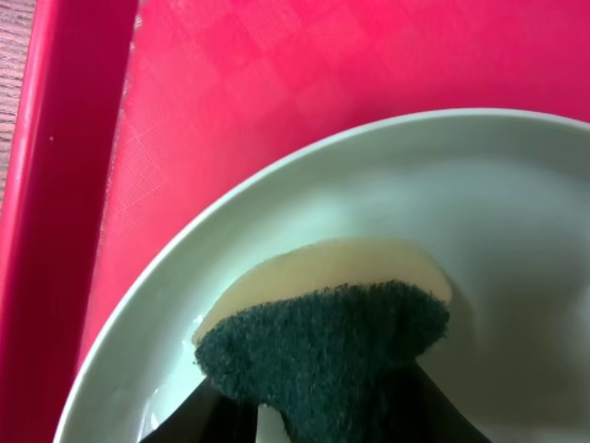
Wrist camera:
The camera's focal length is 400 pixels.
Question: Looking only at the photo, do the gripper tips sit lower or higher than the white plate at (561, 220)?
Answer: The gripper tips are lower in the photo.

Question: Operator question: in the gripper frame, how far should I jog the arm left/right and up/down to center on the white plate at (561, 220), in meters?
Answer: It's 0.064 m right and 0.027 m up.

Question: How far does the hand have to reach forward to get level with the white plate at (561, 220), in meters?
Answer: 0.023 m more.

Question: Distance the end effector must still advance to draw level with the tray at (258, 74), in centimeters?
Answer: Approximately 3.6 cm.

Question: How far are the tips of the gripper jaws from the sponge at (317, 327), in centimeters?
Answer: Something like 2.8 cm.

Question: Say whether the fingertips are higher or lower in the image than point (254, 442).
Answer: The fingertips are higher in the image.

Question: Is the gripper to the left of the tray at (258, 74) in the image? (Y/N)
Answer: N

